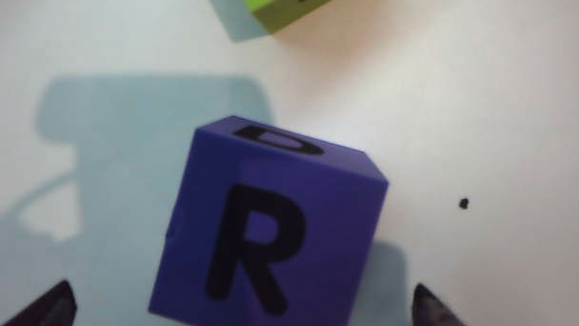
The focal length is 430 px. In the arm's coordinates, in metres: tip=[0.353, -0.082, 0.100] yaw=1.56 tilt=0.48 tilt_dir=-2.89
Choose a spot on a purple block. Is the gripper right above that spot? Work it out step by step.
Purple block: at (269, 234)
Where the gripper would land: (257, 266)
Error right in the image ≈ 0.003 m
Error up in the image ≈ 0.009 m
Image right, in the arm's axes = (cos(yaw), sin(yaw)) = (cos(1.56), sin(1.56)) = (0.011, 1.000)
Image up, in the arm's axes = (-sin(yaw), cos(yaw)) = (-1.000, 0.011)
Move = error right · image right + error up · image up = 0.003 · (0.011, 1.000) + 0.009 · (-1.000, 0.011) = (-0.009, 0.003) m
Goal = tip + move = (0.353, -0.082) + (-0.009, 0.003) = (0.344, -0.079) m
Length of the move = √((-0.009)² + 0.003²) = 0.009 m
Lined up (within 0.02 m)? 0.009 < 0.02, so yes
